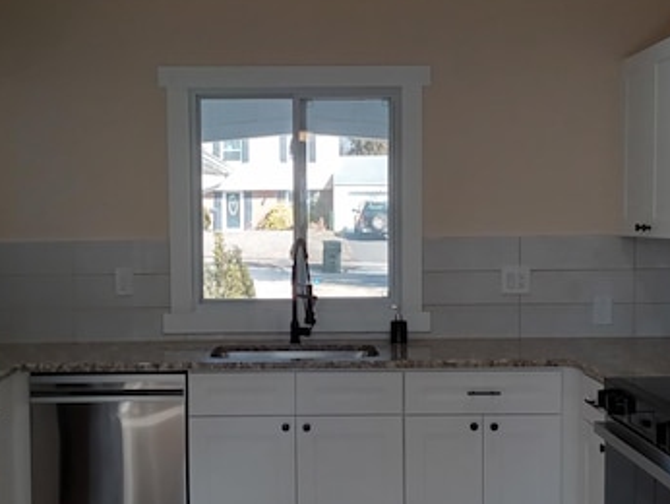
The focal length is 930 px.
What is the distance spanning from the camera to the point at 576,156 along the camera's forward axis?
13.7 ft

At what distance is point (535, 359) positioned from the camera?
359cm

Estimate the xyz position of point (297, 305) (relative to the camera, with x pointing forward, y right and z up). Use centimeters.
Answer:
(406, -17, -23)

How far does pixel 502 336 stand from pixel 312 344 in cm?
85

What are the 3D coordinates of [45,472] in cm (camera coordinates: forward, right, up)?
(349, -112, -85)

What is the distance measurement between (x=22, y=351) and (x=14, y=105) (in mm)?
1105

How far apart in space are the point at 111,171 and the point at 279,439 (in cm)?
143

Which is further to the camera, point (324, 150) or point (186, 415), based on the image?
point (324, 150)

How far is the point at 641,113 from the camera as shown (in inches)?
153

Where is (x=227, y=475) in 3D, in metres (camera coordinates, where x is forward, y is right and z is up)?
(3.56, -0.42, -0.87)

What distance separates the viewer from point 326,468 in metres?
3.58

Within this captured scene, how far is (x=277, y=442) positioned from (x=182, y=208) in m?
1.17

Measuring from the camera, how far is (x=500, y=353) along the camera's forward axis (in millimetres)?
3692

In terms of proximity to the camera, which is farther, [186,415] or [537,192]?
[537,192]

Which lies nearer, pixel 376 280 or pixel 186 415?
pixel 186 415

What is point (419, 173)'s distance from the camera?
4.12 meters

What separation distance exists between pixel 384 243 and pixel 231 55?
1074 mm

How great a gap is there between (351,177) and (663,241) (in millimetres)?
1398

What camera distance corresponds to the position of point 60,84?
13.3 feet

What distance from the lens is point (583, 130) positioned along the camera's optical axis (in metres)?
4.16

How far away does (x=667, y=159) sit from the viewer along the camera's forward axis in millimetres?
3602
